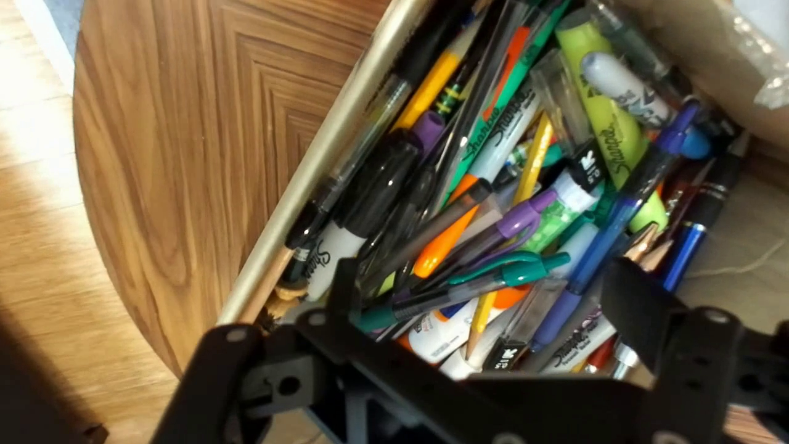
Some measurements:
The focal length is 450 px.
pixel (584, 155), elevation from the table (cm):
5.0
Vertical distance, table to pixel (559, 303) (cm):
5.7
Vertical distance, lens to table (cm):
23.2
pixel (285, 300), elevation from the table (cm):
5.7
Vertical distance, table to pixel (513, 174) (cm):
4.5
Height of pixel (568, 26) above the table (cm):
5.1
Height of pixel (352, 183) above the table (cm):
6.2
